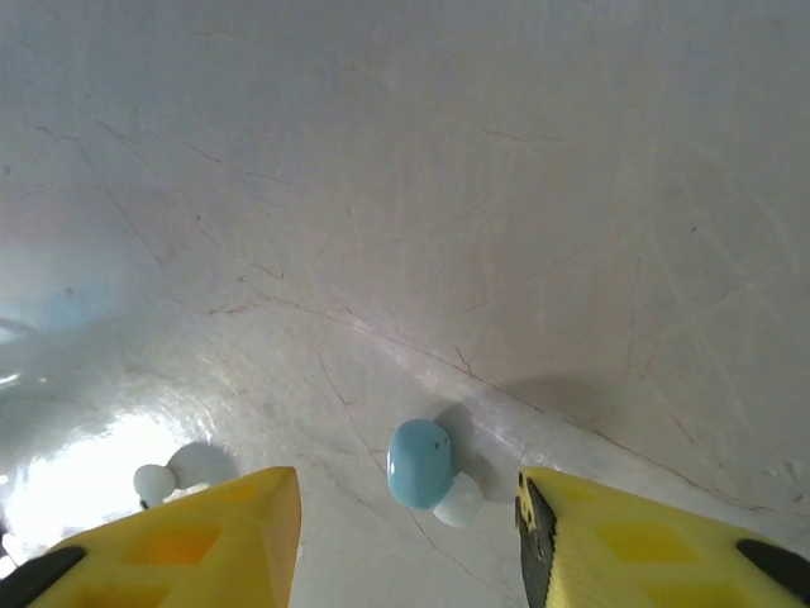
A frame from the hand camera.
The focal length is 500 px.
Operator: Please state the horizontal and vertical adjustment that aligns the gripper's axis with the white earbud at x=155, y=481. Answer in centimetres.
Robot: Left 9.1 centimetres and down 6.5 centimetres.
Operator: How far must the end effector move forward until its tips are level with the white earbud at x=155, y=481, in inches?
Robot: 2.6 inches.
